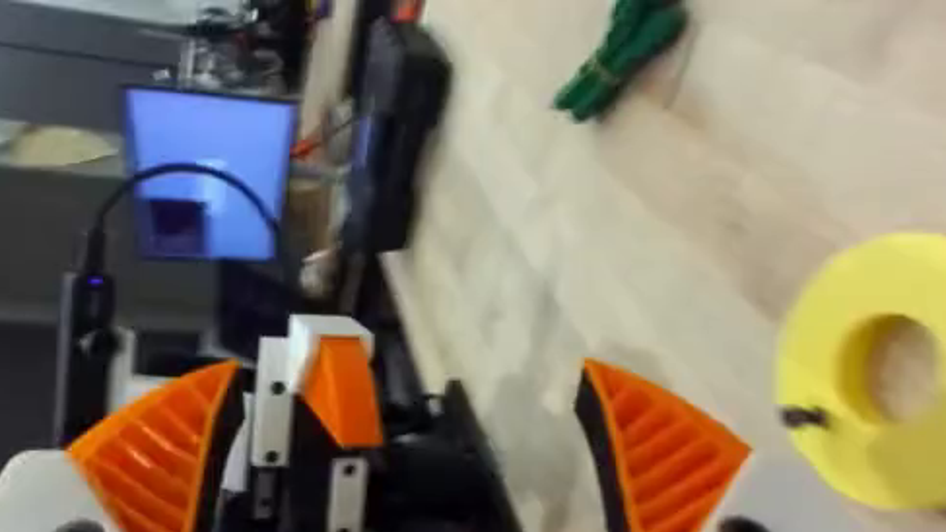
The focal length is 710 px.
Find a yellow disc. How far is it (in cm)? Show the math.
Pixel: (919, 463)
Endpoints: (890, 235), (890, 507)
Span in pixels = 507 - 235 = 272 px
Actual span ≈ 8.9 cm
Depth = focal length × actual span / span in pixels = 710 × 8.9 / 272 = 23.2 cm
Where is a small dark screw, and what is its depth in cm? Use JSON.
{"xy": [799, 418], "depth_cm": 25.3}
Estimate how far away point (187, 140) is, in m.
1.559
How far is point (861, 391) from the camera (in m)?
0.251
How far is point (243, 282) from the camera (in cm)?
98.2
